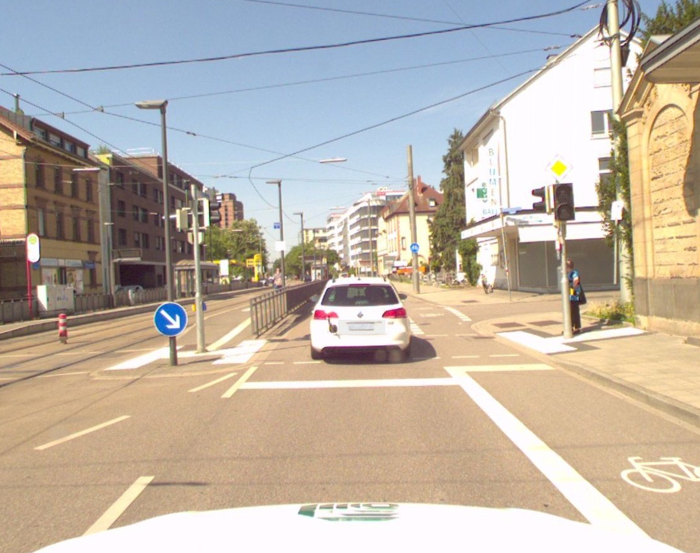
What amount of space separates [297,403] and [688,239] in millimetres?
7602

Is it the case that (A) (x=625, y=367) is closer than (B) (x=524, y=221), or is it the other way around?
(A) (x=625, y=367)

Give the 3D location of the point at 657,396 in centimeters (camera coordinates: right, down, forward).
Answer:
(335, 128, 679)

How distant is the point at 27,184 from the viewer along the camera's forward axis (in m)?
44.9

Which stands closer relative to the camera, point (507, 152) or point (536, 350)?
point (536, 350)

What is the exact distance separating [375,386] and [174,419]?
2.65 metres

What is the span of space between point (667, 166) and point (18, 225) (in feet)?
147

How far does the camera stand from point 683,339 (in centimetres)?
1037

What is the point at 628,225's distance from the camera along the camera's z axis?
13.0 m

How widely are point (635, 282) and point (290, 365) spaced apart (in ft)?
24.3

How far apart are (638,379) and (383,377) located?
336cm

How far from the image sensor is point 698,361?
329 inches

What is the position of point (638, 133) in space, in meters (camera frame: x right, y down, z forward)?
(5.78, -2.83, 12.46)

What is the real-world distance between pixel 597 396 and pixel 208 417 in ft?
14.6

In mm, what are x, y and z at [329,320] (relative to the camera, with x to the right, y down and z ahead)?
(-344, 717, 10195)

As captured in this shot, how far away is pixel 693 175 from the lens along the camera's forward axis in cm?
1045

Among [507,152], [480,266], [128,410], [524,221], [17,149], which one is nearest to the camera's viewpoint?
[128,410]

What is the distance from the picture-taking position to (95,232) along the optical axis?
56.9 metres

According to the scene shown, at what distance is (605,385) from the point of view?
26.1 ft

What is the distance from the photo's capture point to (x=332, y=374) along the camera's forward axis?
30.2ft

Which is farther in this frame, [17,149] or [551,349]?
[17,149]

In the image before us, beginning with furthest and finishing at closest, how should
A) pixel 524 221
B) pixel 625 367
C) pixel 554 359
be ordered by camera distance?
pixel 524 221, pixel 554 359, pixel 625 367

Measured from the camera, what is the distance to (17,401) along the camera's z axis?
27.7 ft
